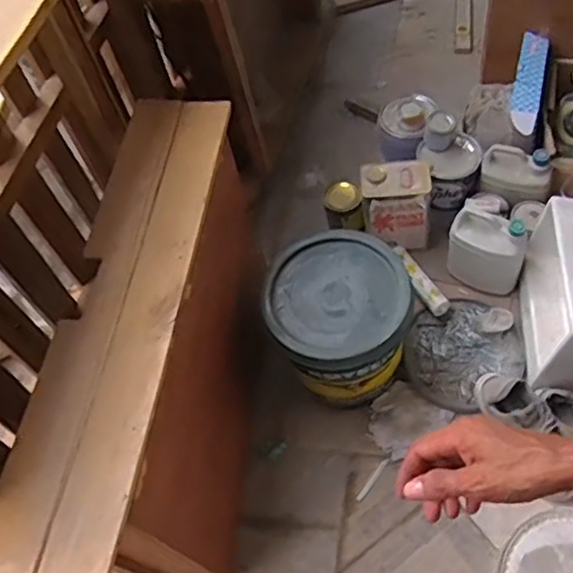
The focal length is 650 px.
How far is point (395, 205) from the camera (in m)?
1.579
